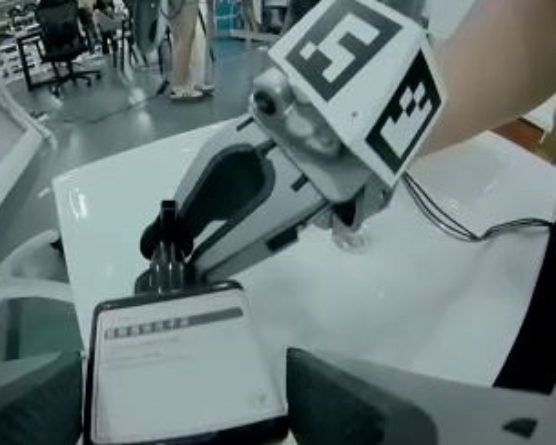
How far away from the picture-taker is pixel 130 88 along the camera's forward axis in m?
2.230

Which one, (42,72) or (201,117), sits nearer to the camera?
(201,117)

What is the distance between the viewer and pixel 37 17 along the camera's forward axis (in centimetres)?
174.5

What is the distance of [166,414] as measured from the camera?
6.7cm

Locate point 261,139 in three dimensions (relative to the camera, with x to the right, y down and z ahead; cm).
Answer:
(-1.0, -5.7, 18.9)

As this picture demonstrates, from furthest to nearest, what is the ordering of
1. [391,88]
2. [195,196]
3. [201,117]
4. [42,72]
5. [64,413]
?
[42,72]
[201,117]
[195,196]
[391,88]
[64,413]

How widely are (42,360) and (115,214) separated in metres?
0.218

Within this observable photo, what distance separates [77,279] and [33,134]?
1.624 feet

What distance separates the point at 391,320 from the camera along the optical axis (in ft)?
1.128

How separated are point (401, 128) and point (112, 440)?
176mm

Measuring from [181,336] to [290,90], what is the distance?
0.145 m

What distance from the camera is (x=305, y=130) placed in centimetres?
16.0

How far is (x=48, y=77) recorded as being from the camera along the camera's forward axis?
242.8 centimetres

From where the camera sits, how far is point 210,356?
0.277 feet

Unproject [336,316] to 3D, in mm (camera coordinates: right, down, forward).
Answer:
(72, 111, 334)

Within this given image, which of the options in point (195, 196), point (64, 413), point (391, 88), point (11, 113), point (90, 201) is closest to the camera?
point (64, 413)

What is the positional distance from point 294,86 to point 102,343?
159mm

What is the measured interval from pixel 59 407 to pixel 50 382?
0.011 m

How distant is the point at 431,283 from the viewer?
0.394 metres

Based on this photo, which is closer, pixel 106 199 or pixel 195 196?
pixel 195 196

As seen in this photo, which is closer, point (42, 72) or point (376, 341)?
point (376, 341)

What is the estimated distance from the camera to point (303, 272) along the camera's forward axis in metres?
0.371

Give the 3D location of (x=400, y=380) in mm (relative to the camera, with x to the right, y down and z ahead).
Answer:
(34, 40, 69)
